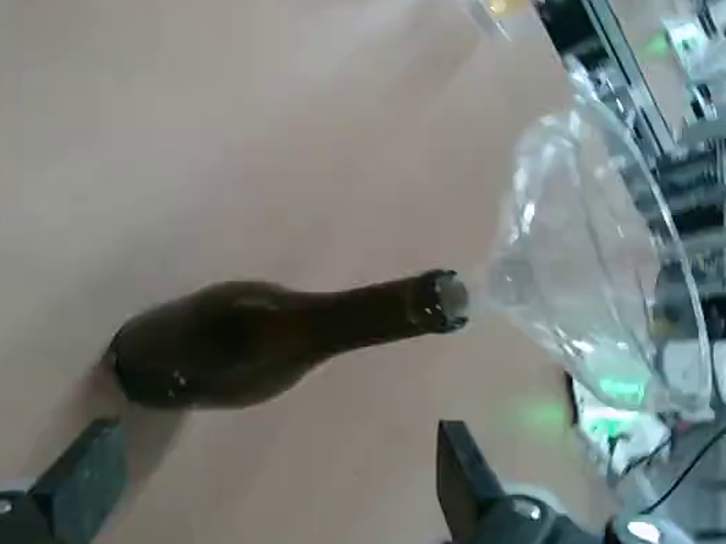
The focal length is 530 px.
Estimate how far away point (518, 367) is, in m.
0.80
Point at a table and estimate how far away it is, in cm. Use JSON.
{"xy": [213, 97], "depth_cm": 54.9}
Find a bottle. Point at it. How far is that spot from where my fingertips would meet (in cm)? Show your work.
Where the fingertips would meet: pixel (283, 428), depth ≈ 15.6 cm
Bottle: pixel (243, 341), depth ≈ 31.9 cm
Ahead = object depth − fingertip depth = 31.9 − 15.6 = 16.3 cm
Right of the fingertips ≈ -3.3 cm
Down from the fingertips ≈ 0.1 cm
Total distance = √(ahead² + right² + down²) = √(16.3² + (-3.3)² + 0.1²) = 16.6 cm
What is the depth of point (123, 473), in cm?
14.2
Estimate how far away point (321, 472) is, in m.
0.53
